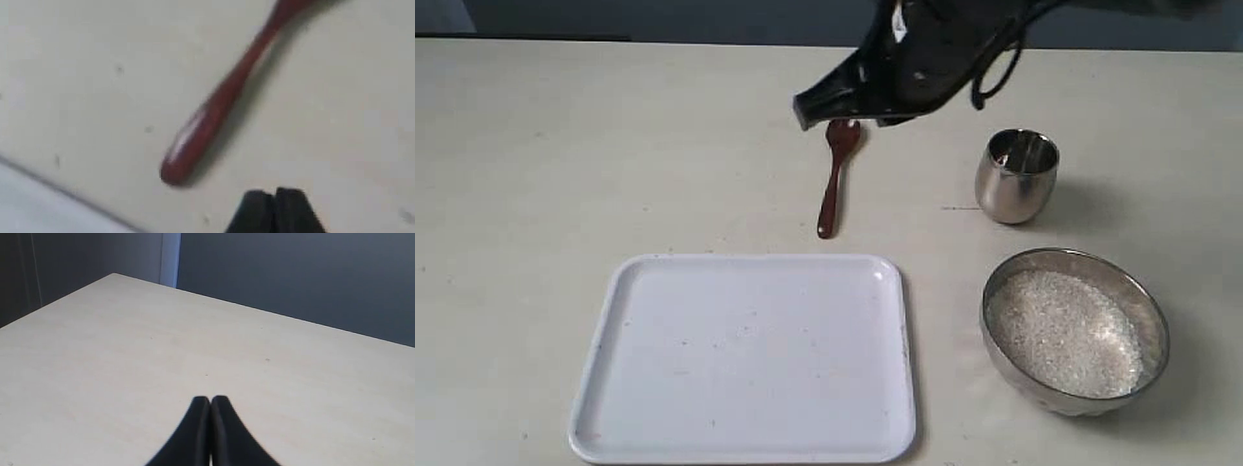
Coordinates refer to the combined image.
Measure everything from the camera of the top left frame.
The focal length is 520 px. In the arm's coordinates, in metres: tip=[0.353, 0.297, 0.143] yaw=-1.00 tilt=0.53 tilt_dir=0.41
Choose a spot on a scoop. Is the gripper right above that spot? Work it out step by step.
Scoop: at (258, 52)
Going straight down, the gripper lands at: (241, 198)
Error right in the image ≈ 0.007 m
Error up in the image ≈ 0.080 m
Image right, in the arm's axes = (cos(yaw), sin(yaw)) = (cos(-1.00), sin(-1.00)) = (0.540, -0.841)
Image up, in the arm's axes = (-sin(yaw), cos(yaw)) = (0.841, 0.540)
Move = error right × image right + error up × image up = 0.007 × (0.540, -0.841) + 0.080 × (0.841, 0.540) = (0.071, 0.037) m
Goal = tip + move = (0.353, 0.297) + (0.071, 0.037) = (0.424, 0.334) m
Length of the move = √(0.071² + 0.037²) = 0.080 m
Lined up (within 0.02 m)? 0.080 ≥ 0.02, so no
